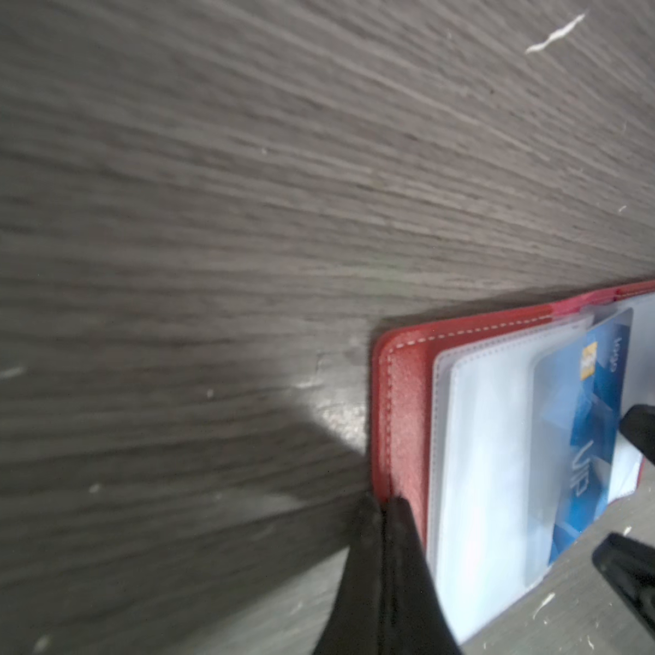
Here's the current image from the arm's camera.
Input: Quick one: lateral offset from the jaws to the blue credit card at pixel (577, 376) (cm)?
Output: right 6.6 centimeters
Input: Approach-axis distance from fingertips to the blue credit card, please. Answer in cm.
Output: 3.5 centimeters
